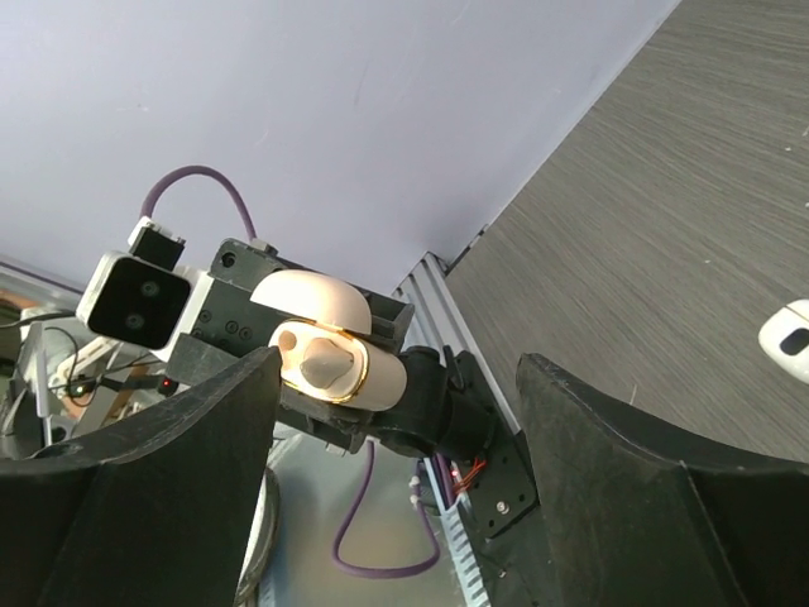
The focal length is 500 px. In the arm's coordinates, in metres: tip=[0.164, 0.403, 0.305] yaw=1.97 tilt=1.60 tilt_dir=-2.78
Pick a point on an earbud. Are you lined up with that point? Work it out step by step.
Earbud: at (785, 334)
Where the gripper would land if lowered vertically: (775, 549)
Gap right in the picture ≈ 0.067 m
Gap up in the picture ≈ 0.104 m
Picture right, in the arm's axes = (cos(yaw), sin(yaw)) = (cos(1.97), sin(1.97)) = (-0.389, 0.921)
Picture up, in the arm's axes = (-sin(yaw), cos(yaw)) = (-0.921, -0.389)
Move = gap right · picture right + gap up · picture up = 0.067 · (-0.389, 0.921) + 0.104 · (-0.921, -0.389) = (-0.122, 0.021) m
Goal = tip + move = (0.164, 0.403) + (-0.122, 0.021) = (0.042, 0.424) m
Length of the move = √((-0.122)² + 0.021²) = 0.124 m
Lined up (within 0.02 m)? 0.124 ≥ 0.02, so no
